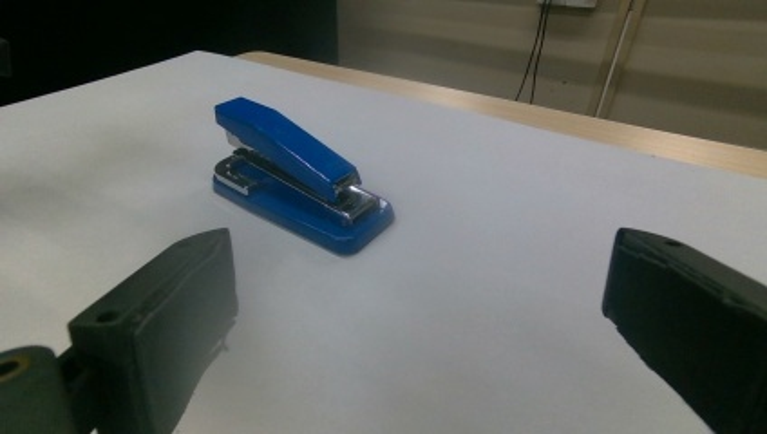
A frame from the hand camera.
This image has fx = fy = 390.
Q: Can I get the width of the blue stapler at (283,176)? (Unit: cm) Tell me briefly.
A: Around 5.7 cm across.
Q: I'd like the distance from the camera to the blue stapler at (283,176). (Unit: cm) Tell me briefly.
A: About 24.9 cm from the camera.
